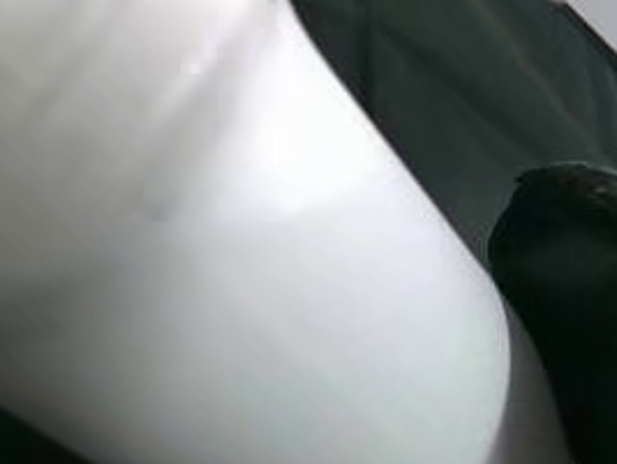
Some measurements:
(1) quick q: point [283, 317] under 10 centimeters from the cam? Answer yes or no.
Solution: Yes
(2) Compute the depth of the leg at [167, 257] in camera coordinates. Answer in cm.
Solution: 5.9 centimeters
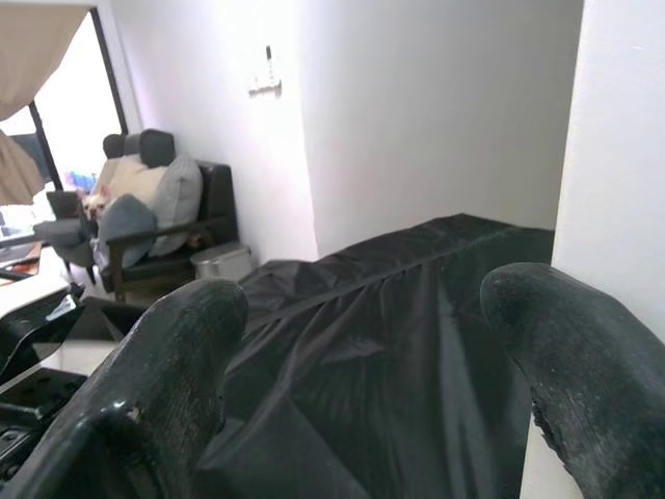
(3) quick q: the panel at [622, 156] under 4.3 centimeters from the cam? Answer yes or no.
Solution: No
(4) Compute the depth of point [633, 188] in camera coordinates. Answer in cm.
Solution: 8.6 centimeters
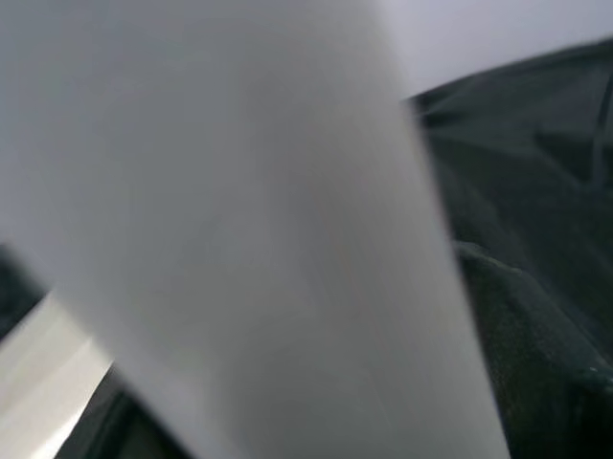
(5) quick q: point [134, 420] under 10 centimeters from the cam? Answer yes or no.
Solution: Yes
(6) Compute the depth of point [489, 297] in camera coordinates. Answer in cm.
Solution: 6.6 centimeters
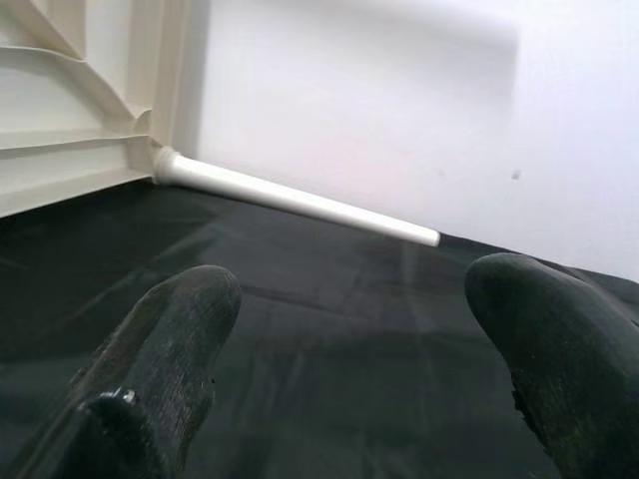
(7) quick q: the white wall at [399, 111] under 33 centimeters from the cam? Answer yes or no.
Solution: No
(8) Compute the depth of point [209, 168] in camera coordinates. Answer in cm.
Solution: 54.2 centimeters
